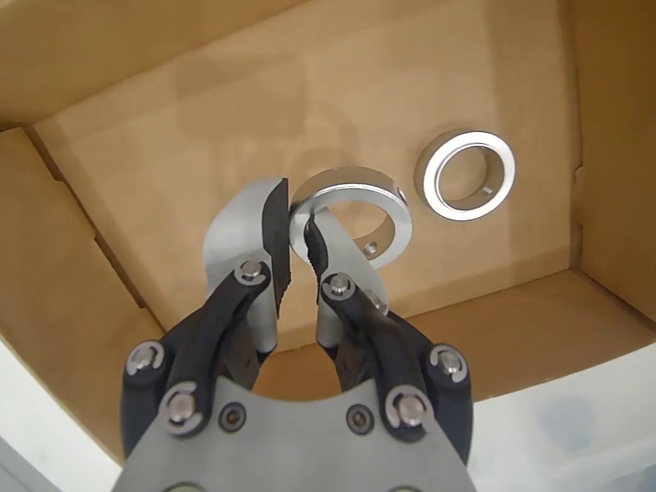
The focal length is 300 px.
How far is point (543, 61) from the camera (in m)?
0.148
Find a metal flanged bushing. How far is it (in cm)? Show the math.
Position in the image: (500, 168)
Edge pixels: (415, 175), (514, 175)
Size in the image = 514 - 415 = 99 px
Real size ≈ 5.3 cm
Depth = focal length * real size / size in the image = 300 * 5.3 / 99 = 16.1 cm
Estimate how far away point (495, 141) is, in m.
0.152
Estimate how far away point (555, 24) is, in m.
0.142
